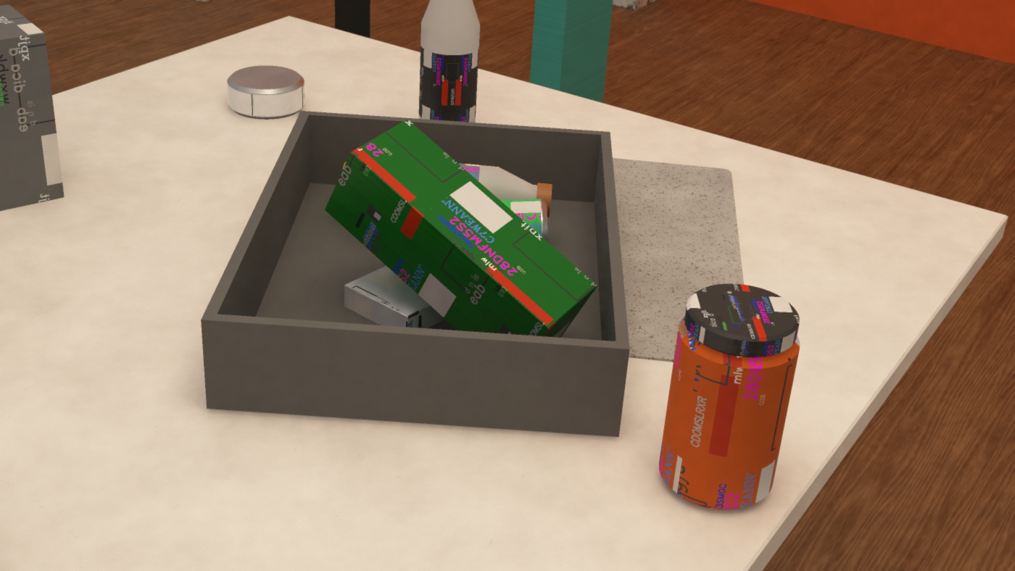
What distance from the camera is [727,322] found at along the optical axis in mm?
824

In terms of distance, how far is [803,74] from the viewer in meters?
3.736

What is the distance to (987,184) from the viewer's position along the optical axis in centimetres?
311.2

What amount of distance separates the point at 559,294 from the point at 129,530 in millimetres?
349

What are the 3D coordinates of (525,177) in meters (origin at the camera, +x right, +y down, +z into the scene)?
(0.018, -0.106, 1.270)

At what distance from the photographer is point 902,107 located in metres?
3.542

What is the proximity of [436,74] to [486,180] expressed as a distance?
0.744 ft

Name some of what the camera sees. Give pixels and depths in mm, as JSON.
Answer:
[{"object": "can", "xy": [265, 92], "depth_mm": 1413}, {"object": "box", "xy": [454, 239], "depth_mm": 963}]

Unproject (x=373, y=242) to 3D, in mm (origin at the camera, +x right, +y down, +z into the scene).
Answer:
(-104, -34, 1010)

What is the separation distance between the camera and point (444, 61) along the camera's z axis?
131.1 cm

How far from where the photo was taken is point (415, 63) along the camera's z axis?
161.9cm

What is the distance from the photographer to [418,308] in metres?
1.036

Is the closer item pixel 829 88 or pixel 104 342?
pixel 104 342

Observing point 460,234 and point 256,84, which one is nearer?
point 460,234

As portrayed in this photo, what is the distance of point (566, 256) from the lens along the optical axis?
3.856 ft

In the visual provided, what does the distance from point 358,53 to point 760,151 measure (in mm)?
531

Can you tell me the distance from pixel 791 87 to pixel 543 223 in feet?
8.961

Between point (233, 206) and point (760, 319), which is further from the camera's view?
point (233, 206)
